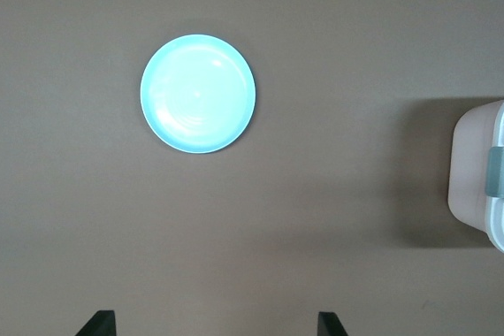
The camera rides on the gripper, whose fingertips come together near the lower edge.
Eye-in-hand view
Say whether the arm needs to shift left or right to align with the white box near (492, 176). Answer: Right!
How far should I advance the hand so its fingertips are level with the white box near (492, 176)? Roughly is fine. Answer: About 28 centimetres along the axis.
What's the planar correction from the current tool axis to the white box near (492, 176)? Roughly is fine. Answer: Move 34 centimetres right and 7 centimetres up.
